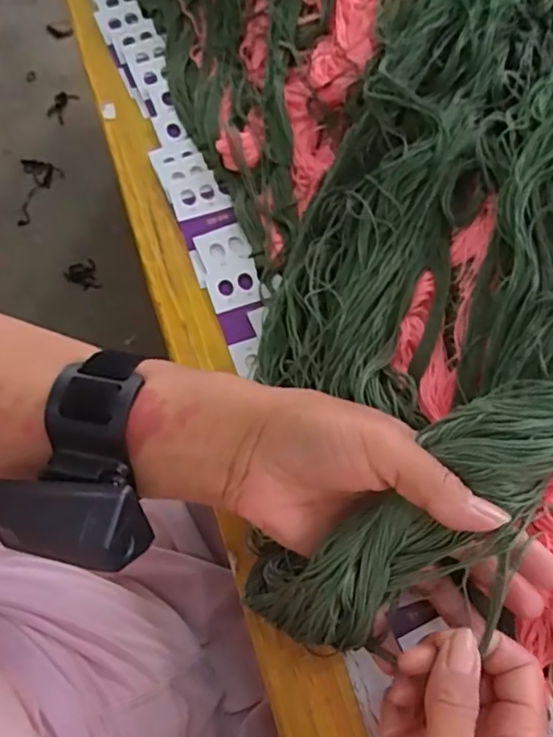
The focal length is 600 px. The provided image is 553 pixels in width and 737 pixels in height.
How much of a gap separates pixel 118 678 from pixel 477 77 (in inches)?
15.66

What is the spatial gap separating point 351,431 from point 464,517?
5.9 centimetres

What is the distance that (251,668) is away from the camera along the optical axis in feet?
1.341

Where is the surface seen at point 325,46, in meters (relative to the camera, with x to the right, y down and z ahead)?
(0.036, -0.205, 0.440)

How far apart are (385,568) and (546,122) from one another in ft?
0.804

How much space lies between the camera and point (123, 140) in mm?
491

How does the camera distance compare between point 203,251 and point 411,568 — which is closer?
point 411,568

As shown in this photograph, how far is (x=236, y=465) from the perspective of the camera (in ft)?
0.872

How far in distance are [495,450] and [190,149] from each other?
13.00 inches

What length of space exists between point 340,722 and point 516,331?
223 mm

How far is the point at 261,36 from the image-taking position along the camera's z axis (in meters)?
0.468

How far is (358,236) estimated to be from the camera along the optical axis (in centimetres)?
36.0

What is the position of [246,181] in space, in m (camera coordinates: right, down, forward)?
(-0.017, -0.121, 0.441)

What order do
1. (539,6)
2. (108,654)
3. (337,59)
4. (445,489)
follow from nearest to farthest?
(445,489) < (108,654) < (539,6) < (337,59)

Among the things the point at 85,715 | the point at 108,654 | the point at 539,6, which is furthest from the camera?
the point at 539,6

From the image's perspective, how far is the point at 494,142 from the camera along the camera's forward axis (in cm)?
34.0

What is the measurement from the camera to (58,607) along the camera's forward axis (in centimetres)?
34.9

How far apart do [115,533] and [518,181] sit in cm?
25.6

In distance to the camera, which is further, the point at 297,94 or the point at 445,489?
the point at 297,94

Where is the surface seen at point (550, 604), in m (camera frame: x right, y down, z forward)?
(0.144, 0.123, 0.279)

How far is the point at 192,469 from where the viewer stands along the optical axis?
0.273 metres

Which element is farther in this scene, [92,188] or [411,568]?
[92,188]

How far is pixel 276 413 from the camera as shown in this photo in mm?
260
